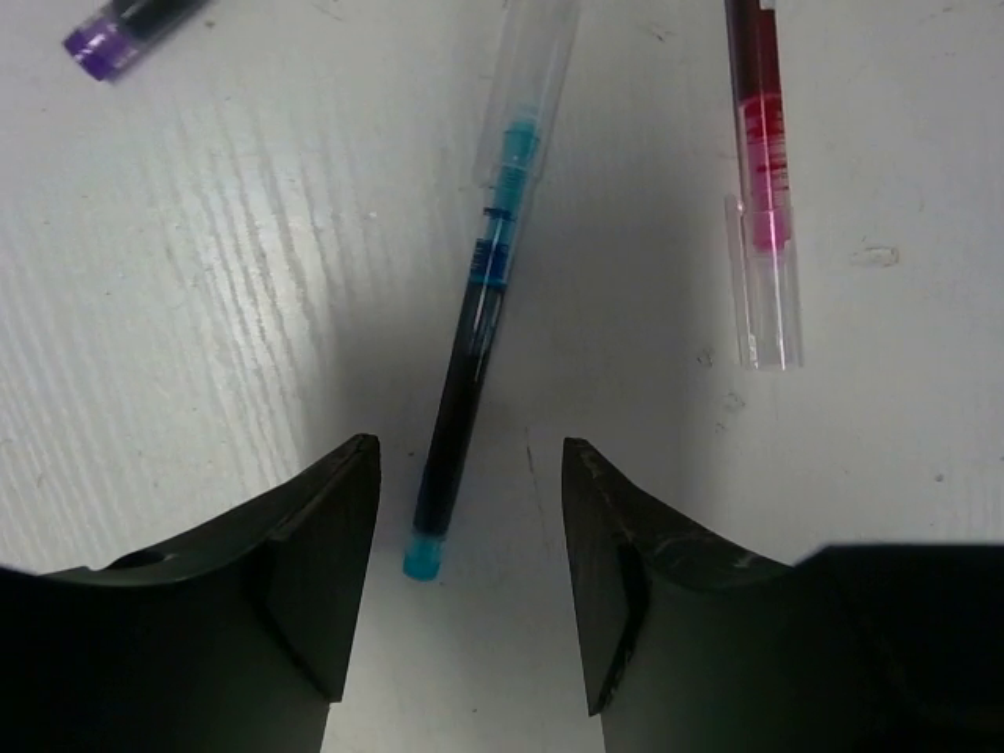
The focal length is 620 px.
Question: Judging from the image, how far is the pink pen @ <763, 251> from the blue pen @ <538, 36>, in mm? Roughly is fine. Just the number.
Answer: 75

